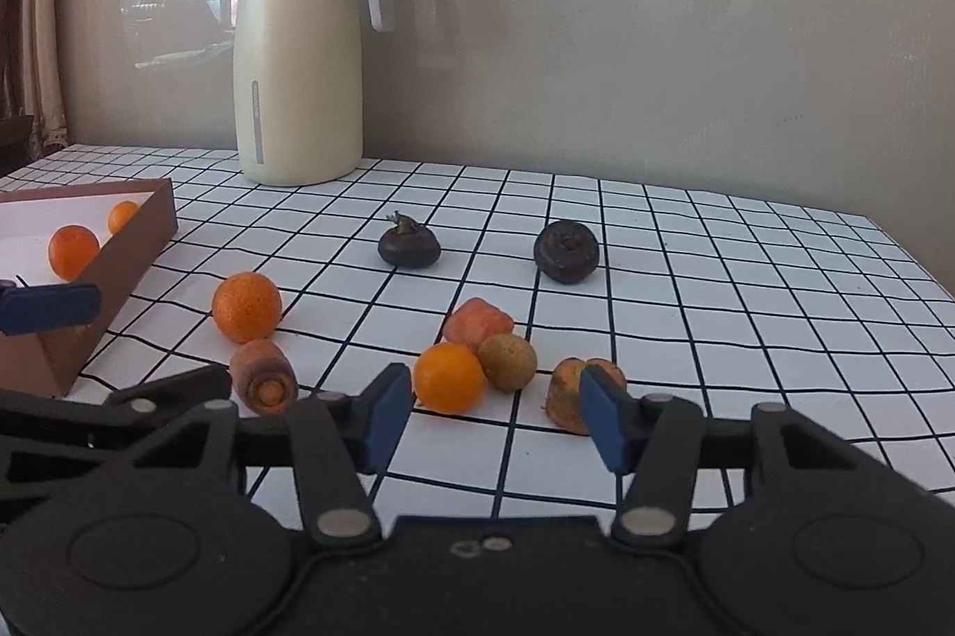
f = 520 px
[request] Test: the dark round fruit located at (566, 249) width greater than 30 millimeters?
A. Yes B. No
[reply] A
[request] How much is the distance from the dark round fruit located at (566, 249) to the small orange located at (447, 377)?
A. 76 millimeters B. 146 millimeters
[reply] B
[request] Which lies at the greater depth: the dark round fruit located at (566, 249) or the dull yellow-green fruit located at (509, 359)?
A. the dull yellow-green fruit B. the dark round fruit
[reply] B
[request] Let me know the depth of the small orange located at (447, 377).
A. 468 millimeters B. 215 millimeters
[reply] B
